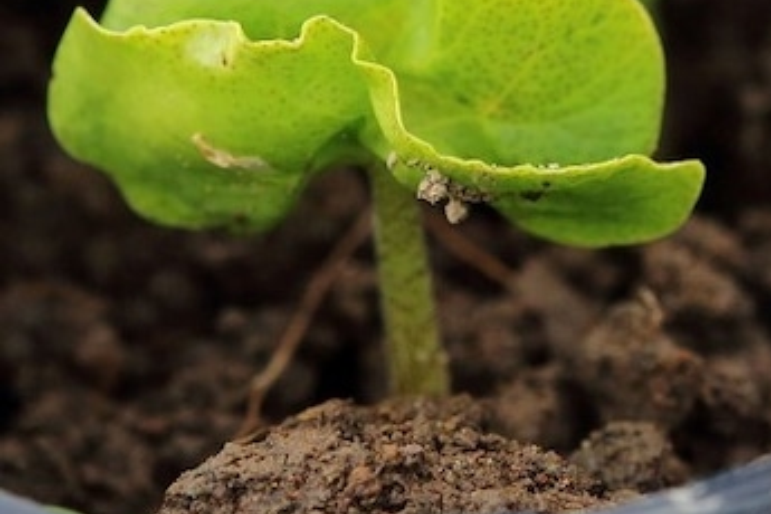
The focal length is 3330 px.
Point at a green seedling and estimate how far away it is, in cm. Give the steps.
Position in the image: (367, 90)
Opposite edges: (63, 36), (702, 170)
Size in the image = √((702 − 63)² + (170 − 36)²) = 653 px
Actual size ≈ 3.2 cm
Distance from the camera = focal length × actual size ÷ size in the image = 3330 × 3.2 ÷ 653 = 16.3 cm
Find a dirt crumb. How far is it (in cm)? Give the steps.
Position in the image: (369, 477)
Opposite edges: (164, 499), (597, 481)
Size in the image = √((597 − 164)² + (499 − 481)²) = 433 px
Actual size ≈ 2.0 cm
Distance from the camera = focal length × actual size ÷ size in the image = 3330 × 2.0 ÷ 433 = 15.4 cm
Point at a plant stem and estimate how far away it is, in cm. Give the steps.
Position in the image: (405, 291)
Opposite edges: (385, 168), (423, 394)
Size in the image = √((423 − 385)² + (394 − 168)²) = 229 px
Actual size ≈ 1.2 cm
Distance from the camera = focal length × actual size ÷ size in the image = 3330 × 1.2 ÷ 229 = 17.4 cm
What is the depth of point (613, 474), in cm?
16.4
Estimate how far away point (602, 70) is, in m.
0.163
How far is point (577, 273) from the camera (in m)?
0.194
